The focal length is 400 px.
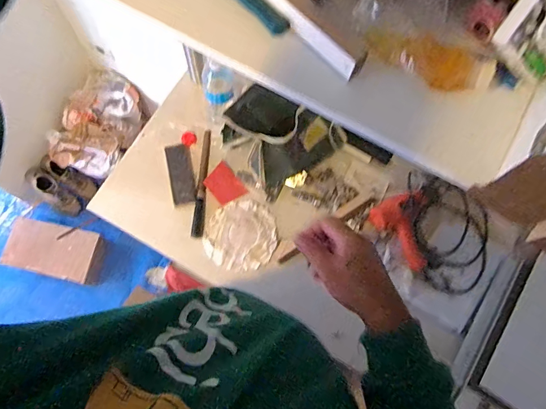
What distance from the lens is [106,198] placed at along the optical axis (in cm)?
107.5

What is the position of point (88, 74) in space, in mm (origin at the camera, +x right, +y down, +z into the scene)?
(-796, -563, 1688)

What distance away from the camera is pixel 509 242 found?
1060mm

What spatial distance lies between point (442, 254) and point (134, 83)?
1.426 meters

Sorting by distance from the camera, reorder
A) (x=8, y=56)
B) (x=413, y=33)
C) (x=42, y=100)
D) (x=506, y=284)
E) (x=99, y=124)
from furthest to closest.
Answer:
(x=99, y=124)
(x=42, y=100)
(x=8, y=56)
(x=506, y=284)
(x=413, y=33)

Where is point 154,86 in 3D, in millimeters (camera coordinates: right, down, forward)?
(-533, -533, 1777)

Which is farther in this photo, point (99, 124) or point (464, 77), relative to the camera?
point (99, 124)

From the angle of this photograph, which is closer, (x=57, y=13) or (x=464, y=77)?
(x=464, y=77)

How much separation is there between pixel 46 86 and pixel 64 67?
10.8 cm

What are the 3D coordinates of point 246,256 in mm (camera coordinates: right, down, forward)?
(-69, 136, 1035)

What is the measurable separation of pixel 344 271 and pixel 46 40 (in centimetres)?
157.2

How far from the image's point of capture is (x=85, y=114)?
1780 millimetres

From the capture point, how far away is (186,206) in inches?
42.50

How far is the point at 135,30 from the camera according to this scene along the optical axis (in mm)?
1622

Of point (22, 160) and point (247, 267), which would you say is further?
point (22, 160)

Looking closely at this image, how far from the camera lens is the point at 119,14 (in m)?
1.564

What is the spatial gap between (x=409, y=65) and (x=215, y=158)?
71.1 centimetres

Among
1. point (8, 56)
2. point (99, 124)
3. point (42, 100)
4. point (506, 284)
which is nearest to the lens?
point (506, 284)

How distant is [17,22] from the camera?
1360mm

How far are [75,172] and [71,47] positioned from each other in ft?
1.898

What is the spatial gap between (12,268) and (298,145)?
1.507 m

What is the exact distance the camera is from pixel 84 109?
5.791ft

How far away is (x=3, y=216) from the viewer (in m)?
1.953
